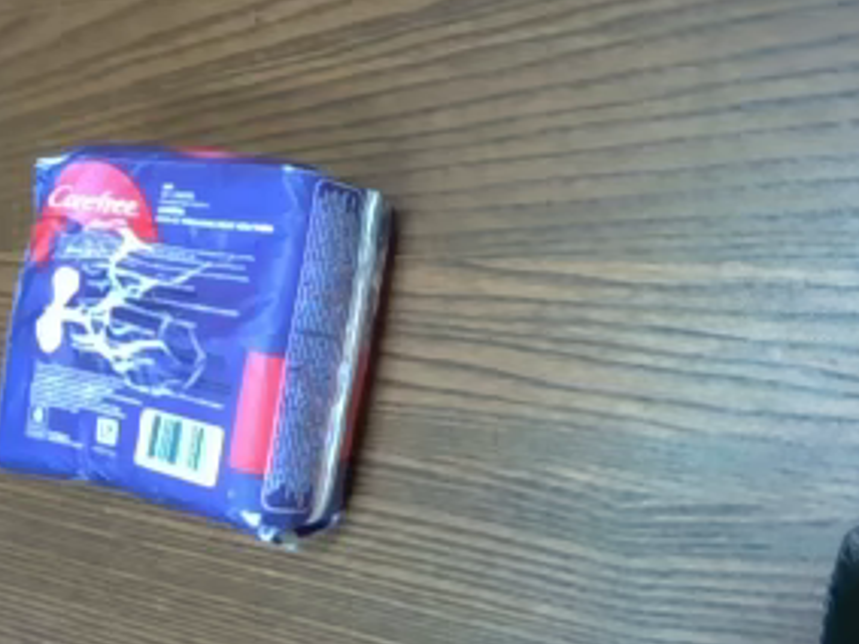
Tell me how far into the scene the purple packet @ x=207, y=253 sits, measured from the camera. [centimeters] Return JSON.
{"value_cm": 33.2}
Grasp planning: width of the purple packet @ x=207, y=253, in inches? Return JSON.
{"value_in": 5.2}
